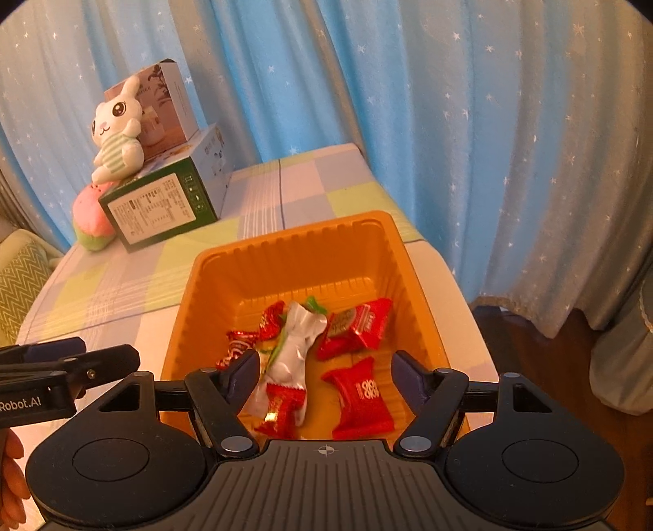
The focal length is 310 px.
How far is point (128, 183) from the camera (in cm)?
42.5
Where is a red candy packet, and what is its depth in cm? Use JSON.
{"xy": [284, 400], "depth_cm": 23.5}
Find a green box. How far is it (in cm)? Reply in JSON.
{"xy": [178, 192], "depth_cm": 45.4}
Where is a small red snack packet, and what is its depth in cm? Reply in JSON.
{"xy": [354, 329], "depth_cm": 24.4}
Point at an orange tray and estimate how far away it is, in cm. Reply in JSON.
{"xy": [347, 262], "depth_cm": 33.2}
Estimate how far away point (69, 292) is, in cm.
47.4
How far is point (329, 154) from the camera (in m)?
0.622
